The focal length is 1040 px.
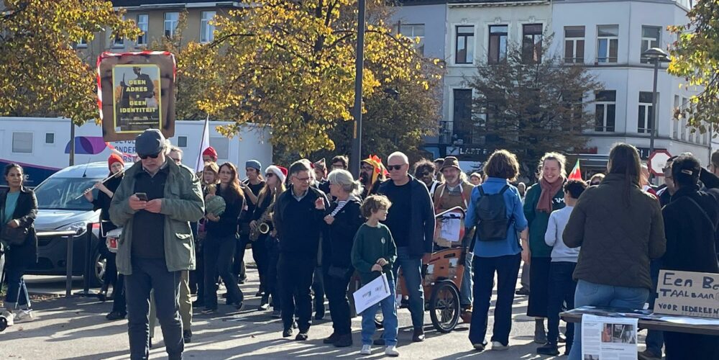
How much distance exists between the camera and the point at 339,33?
79.4 ft

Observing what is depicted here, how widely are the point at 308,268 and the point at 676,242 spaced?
4.03 metres

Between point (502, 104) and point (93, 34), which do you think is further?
point (502, 104)

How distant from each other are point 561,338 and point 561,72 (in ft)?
114

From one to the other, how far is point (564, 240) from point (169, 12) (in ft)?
160

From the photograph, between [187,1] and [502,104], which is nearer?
[502,104]

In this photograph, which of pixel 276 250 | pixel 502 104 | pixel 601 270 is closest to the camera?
pixel 601 270

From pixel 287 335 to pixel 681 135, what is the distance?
4264cm

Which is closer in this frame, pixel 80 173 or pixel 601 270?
pixel 601 270

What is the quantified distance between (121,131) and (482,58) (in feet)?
126

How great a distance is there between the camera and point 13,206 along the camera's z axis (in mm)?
11344

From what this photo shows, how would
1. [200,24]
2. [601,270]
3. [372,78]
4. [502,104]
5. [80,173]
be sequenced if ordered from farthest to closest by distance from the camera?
[200,24] > [502,104] > [372,78] > [80,173] > [601,270]

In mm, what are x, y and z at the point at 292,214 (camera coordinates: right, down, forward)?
(-677, 355, 10617)

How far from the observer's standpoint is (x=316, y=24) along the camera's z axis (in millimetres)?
21438

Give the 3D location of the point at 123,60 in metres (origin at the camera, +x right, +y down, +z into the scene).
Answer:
(-2.87, -1.45, 12.67)

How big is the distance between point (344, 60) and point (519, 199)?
12.3 m

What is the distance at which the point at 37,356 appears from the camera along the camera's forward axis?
9.45m

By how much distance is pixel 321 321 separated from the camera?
1215 cm

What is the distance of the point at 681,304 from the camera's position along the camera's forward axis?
670cm

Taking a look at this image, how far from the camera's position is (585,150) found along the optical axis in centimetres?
4659

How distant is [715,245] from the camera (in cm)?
892

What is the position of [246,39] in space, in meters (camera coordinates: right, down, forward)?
(-2.38, -2.95, 21.92)

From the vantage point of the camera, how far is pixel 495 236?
32.5 ft
